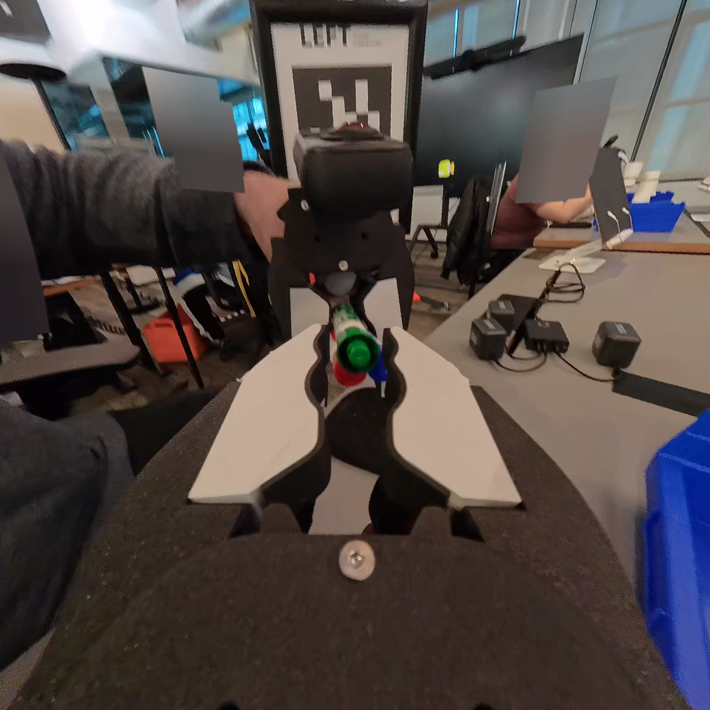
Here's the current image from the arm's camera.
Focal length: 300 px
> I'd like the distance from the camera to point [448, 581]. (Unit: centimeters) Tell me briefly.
Looking through the camera, point [448, 581] is about 5cm away.
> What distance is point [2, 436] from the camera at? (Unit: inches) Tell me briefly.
The range from the camera to point [2, 436] is 10in.
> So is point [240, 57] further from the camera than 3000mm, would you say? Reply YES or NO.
YES
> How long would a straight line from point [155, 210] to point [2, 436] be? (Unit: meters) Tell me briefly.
In the real scene, point [155, 210] and point [2, 436] are separated by 0.22m, point to point.
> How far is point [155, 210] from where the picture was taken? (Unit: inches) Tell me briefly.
Point [155, 210] sits 10in from the camera.
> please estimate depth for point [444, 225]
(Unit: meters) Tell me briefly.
From the viewpoint of this photo, point [444, 225] is 3.49m away.
